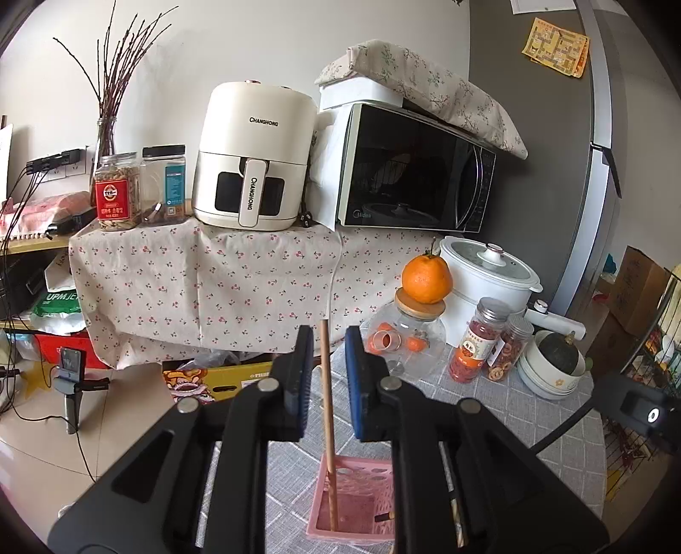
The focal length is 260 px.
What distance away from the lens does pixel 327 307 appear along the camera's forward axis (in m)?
0.606

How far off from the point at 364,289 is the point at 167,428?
1.952 feet

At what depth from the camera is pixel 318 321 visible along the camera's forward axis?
0.598 m

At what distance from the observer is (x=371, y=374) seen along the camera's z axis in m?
0.083

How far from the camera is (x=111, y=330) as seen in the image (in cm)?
41.4

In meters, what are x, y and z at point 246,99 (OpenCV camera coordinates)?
(-0.148, -0.303, 0.383)

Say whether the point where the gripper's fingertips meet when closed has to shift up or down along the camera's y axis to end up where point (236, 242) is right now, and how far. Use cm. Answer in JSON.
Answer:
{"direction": "up", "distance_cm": 8.4}

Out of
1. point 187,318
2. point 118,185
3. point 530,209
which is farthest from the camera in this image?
point 530,209

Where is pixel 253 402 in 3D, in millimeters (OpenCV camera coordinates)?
(-23, 40, 69)

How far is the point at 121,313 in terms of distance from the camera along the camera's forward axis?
41.4 cm

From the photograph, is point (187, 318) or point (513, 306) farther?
point (187, 318)

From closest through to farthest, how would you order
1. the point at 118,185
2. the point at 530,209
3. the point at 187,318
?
1. the point at 118,185
2. the point at 187,318
3. the point at 530,209

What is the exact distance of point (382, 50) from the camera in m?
0.330

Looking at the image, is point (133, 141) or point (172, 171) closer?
point (172, 171)

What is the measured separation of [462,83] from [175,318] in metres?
0.807

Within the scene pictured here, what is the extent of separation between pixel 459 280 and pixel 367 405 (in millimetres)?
423

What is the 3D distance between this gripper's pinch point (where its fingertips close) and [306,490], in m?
0.225

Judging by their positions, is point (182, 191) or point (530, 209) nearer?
point (182, 191)

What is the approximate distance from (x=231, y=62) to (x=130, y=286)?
0.628 m

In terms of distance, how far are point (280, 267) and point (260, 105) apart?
31.8cm

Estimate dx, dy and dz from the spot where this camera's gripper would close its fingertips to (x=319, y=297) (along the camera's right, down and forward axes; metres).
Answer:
(-0.020, 0.031, 0.465)

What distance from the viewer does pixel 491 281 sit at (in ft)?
1.259

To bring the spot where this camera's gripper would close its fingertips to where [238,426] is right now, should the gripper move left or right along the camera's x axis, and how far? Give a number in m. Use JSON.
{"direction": "left", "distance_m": 0.024}

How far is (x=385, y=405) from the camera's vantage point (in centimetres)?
7.1

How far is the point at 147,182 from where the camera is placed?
0.394 meters

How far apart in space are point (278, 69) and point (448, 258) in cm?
67.1

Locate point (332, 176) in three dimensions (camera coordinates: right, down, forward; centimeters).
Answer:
(0.8, -18.1, 49.5)
